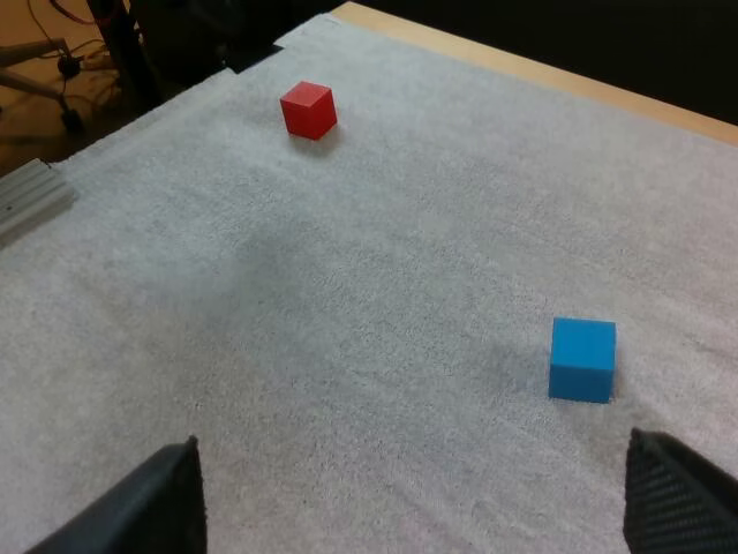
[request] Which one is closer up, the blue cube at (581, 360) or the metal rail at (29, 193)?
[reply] In the comparison between the blue cube at (581, 360) and the metal rail at (29, 193), the closer to the camera is the blue cube.
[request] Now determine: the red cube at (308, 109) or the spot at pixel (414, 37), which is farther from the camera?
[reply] Of the red cube at (308, 109) and the spot at pixel (414, 37), the one sitting further away is the spot at pixel (414, 37).
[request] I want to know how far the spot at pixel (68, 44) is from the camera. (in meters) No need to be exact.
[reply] Relative to the camera, the spot at pixel (68, 44) sits at a depth of 2.52 m.
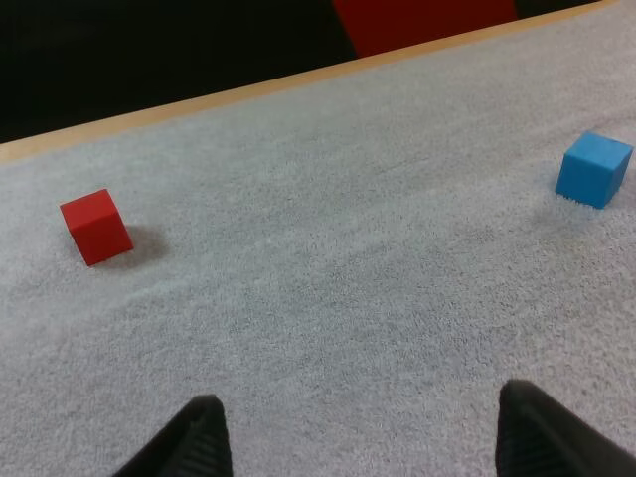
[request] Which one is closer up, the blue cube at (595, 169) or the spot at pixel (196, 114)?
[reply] In the comparison between the blue cube at (595, 169) and the spot at pixel (196, 114), the closer to the camera is the blue cube at (595, 169).
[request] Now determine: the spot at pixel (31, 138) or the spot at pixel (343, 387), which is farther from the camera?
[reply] Of the spot at pixel (31, 138) and the spot at pixel (343, 387), the one sitting further away is the spot at pixel (31, 138).
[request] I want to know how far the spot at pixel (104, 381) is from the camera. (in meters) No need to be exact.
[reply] Relative to the camera, the spot at pixel (104, 381) sits at a depth of 0.38 m.
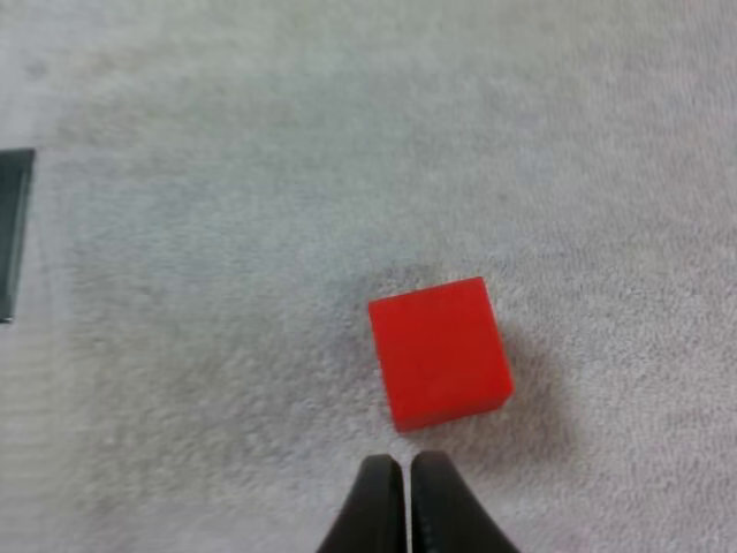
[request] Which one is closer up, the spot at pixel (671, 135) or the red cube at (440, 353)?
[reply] In the comparison between the spot at pixel (671, 135) and the red cube at (440, 353), the closer to the camera is the red cube at (440, 353).
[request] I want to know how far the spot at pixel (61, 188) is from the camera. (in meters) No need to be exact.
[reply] Relative to the camera, the spot at pixel (61, 188) sits at a depth of 0.25 m.
